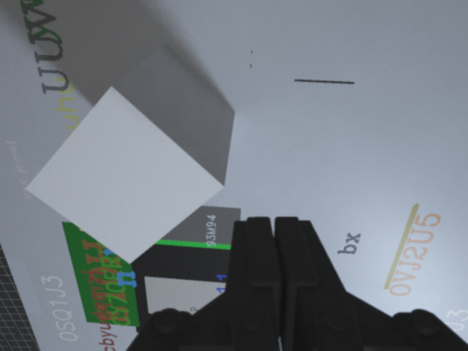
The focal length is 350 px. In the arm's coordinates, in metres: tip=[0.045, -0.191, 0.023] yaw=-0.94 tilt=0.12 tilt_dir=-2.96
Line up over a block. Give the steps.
Block: at (141, 156)
Where the gripper would land: (263, 120)
Offset right in the picture ≈ -0.045 m
Offset up in the picture ≈ 0.017 m, ignoring height (the point only appears below the landing spot because of the viewpoint)
Picture right, in the arm's axes = (cos(yaw), sin(yaw)) = (cos(-0.94), sin(-0.94)) = (0.590, -0.808)
Picture up, in the arm's axes = (-sin(yaw), cos(yaw)) = (0.808, 0.590)
Move = offset right × picture right + offset up × picture up = -0.045 × (0.590, -0.808) + 0.017 × (0.808, 0.590) = (-0.013, 0.046) m
Goal = tip + move = (0.045, -0.191) + (-0.013, 0.046) = (0.032, -0.145) m
Length of the move = √((-0.013)² + 0.046²) = 0.048 m
Already lined up (within 0.02 m)? 0.048 ≥ 0.02, so no
